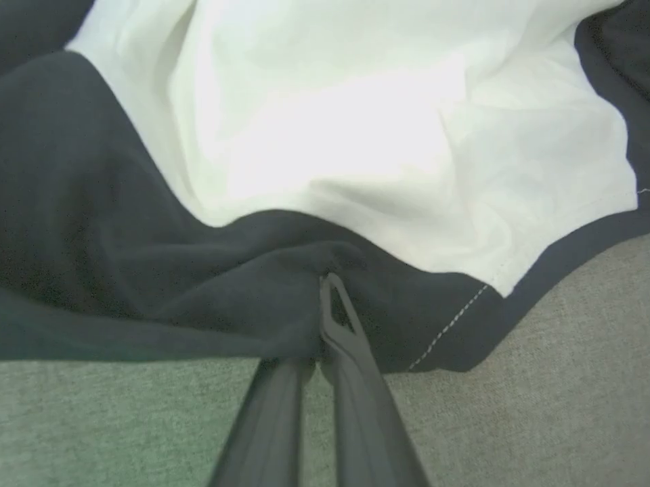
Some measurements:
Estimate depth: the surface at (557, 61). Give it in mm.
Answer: Approximately 174mm.
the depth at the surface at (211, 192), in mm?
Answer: Approximately 116mm.
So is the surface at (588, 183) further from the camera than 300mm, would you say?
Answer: No.
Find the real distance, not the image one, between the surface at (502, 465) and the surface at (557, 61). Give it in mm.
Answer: Approximately 199mm.
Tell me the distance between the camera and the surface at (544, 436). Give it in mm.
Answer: Approximately 126mm.
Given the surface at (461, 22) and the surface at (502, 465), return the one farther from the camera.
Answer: The surface at (461, 22).
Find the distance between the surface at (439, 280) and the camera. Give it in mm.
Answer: Approximately 117mm.
